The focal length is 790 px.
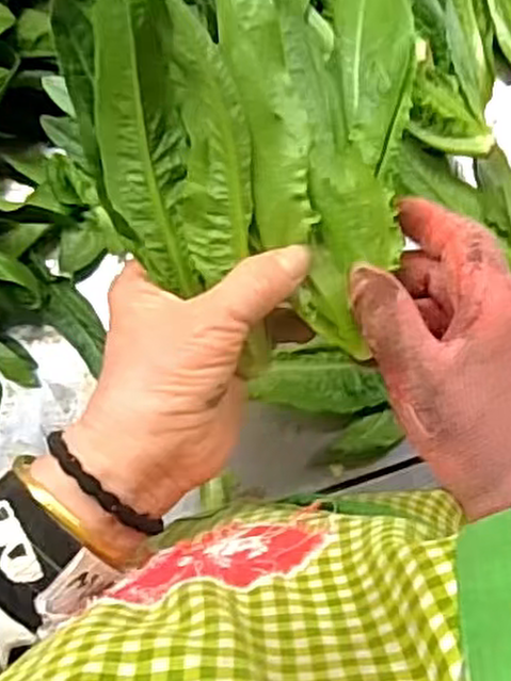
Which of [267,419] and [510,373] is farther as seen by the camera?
[267,419]

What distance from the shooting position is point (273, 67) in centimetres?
33.2

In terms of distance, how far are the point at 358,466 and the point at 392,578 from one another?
0.772 feet

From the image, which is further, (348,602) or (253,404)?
(253,404)

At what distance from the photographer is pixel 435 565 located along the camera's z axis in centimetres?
24.9

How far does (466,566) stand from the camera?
0.242 meters

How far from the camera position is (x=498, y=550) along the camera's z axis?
242 millimetres

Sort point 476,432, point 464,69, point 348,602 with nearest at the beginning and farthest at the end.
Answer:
point 348,602
point 476,432
point 464,69

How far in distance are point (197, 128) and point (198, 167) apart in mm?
16

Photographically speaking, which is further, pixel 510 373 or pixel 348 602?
pixel 510 373

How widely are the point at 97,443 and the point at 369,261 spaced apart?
0.140m

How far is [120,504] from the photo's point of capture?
32.0 cm

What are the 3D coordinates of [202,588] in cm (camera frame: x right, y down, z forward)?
(-1.8, 8.7, 27.4)

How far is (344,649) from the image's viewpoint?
24.5cm

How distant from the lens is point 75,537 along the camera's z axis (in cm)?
31.6

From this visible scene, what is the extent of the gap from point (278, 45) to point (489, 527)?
0.209 metres

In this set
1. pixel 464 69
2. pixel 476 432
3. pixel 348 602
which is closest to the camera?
pixel 348 602

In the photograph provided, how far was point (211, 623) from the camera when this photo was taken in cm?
25.1

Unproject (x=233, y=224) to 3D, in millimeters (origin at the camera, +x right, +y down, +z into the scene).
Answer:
(-8, -48, 336)

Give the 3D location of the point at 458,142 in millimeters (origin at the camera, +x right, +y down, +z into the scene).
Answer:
(125, -122, 480)

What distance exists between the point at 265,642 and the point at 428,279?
181 mm

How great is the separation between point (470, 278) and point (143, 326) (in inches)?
5.37

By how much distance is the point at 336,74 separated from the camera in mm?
359
